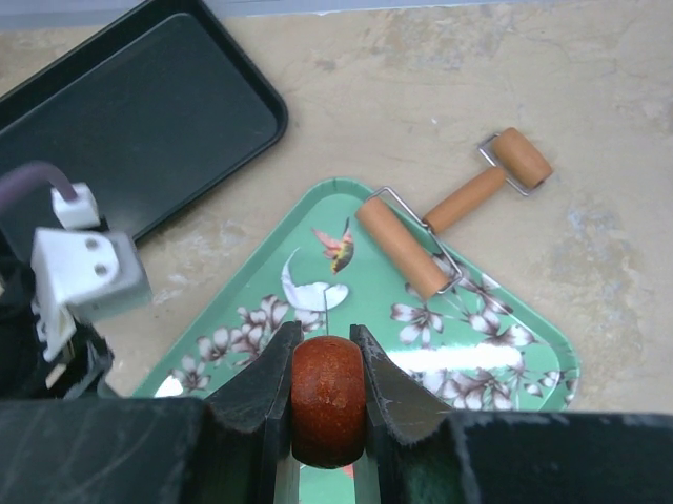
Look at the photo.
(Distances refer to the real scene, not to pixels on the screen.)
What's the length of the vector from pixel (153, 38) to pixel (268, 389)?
Approximately 22.1 in.
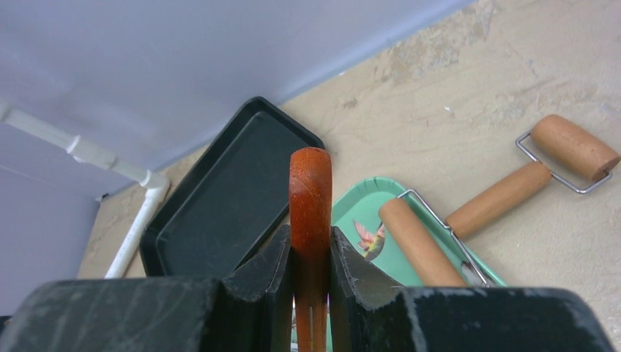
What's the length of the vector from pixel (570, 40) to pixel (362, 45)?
Approximately 10.2 in.
